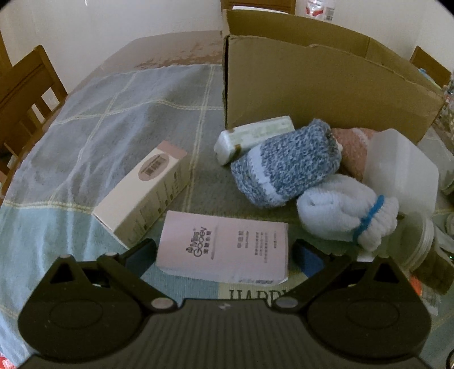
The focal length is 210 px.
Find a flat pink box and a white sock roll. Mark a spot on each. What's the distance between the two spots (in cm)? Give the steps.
Flat pink box: pixel (224, 250), depth ≈ 11.8 cm
White sock roll: pixel (346, 210), depth ≈ 10.1 cm
Difference in the image plane ≈ 7.1 cm
Depth difference = 11.8 − 10.1 = 1.7 cm
Distance = √(difference in the image plane² + depth difference²) = √(7.1² + 1.7²) = 7.3 cm
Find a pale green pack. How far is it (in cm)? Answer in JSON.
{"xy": [255, 136], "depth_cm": 15.9}
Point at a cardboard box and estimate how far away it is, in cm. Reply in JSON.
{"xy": [312, 85], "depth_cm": 16.0}
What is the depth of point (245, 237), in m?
0.122
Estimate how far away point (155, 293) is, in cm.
6.5
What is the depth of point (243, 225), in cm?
12.7
